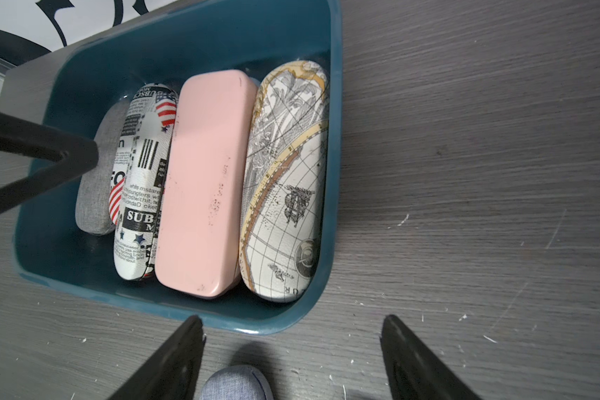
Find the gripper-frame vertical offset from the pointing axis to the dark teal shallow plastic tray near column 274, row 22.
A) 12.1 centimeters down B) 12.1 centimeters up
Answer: B)
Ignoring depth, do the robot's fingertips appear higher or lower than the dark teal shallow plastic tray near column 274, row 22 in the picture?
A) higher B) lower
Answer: B)
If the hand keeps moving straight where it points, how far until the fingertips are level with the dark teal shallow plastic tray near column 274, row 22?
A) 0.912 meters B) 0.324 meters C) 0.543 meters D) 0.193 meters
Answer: D)
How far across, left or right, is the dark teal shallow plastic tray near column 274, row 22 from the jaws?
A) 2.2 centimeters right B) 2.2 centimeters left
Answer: B)
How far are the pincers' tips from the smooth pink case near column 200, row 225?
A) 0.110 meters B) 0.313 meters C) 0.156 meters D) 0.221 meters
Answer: A)
